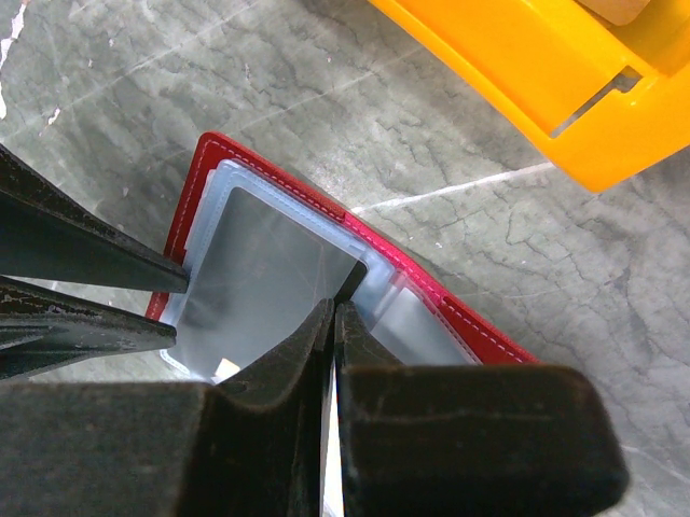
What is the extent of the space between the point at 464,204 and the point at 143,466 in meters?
0.115

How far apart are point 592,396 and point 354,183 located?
0.378 ft

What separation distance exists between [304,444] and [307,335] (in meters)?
0.048

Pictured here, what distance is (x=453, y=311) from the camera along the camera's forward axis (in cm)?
13.6

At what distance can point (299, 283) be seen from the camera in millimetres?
154

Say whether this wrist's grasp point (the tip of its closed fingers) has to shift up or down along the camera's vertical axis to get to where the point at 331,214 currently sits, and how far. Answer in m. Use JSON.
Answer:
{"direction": "up", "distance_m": 0.031}

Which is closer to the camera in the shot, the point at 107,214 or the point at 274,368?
the point at 274,368

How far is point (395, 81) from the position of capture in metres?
0.127

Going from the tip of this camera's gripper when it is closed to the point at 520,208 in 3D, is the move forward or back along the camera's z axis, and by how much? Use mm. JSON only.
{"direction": "back", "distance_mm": 26}

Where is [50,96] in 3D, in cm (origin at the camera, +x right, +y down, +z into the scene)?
(-13.3, -7.0, 18.4)

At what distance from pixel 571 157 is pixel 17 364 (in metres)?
0.171

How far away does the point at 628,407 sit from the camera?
0.420 feet

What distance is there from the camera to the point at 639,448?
13.0 centimetres

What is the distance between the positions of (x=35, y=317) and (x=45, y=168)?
4.54 inches

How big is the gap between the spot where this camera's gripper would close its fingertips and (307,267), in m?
0.018

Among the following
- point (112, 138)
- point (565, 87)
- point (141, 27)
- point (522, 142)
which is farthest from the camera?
point (112, 138)

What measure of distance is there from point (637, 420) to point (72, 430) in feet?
0.492

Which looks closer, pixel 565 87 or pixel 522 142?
pixel 565 87

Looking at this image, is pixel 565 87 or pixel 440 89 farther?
pixel 440 89

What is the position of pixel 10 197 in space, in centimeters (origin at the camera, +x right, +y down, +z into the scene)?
(-9.8, -1.7, 12.0)

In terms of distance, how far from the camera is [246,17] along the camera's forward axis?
0.139 meters

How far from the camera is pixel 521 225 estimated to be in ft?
0.411

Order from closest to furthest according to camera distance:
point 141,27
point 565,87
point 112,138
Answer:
point 565,87, point 141,27, point 112,138

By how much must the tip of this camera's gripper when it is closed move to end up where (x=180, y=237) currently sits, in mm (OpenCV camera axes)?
(-66, -24, 19)

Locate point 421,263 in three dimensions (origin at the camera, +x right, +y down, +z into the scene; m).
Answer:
(0.022, 0.003, 0.141)

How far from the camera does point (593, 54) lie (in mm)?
70

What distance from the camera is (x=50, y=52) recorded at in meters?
0.177
